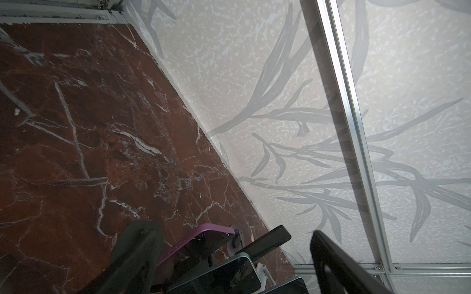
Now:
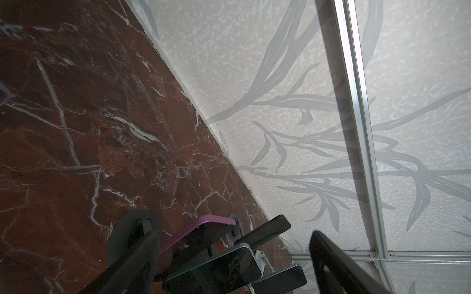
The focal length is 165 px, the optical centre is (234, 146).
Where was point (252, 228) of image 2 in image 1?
[252, 240]
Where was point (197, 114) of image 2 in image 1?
[198, 127]
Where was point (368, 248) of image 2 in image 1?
[372, 260]
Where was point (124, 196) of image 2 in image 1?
[128, 207]
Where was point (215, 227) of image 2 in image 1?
[215, 236]
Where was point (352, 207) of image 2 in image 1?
[353, 218]
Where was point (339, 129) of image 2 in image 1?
[335, 140]
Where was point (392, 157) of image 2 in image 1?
[388, 167]
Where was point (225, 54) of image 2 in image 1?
[224, 72]
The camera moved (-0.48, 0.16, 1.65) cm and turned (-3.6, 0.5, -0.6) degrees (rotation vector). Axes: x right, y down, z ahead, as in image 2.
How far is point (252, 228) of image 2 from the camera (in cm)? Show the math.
Same point in image 1: (252, 240)
Lens distortion: small, but non-square pixels can throw off triangulation
Depth by eye: about 57.5 cm
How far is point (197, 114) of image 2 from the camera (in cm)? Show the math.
Same point in image 1: (198, 127)
Lens distortion: small
Without the rotation = (198, 127) rotated by (3.6, -0.5, 0.6) degrees = (196, 116)
Parallax in y = 116 - 114 = 2 px, too small to triangulate
Depth by eye: about 47.9 cm
